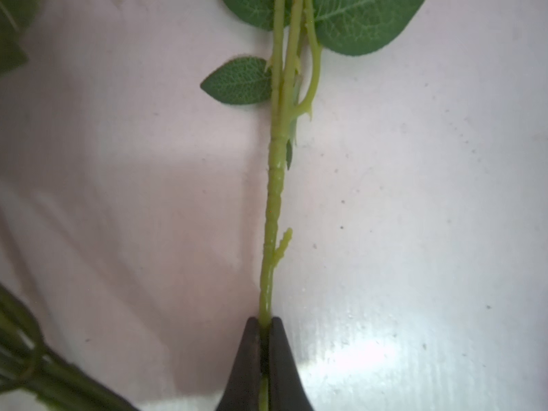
From the camera, how far is the spot at pixel [512, 59], in cm? -> 11.1
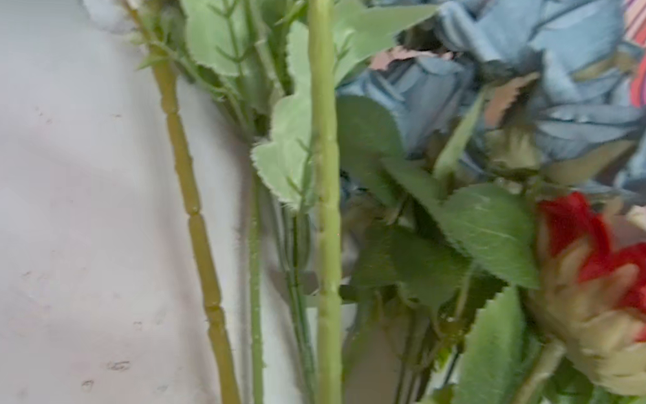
From the camera, how far is the spot at pixel [604, 105], in cm? -> 16.3
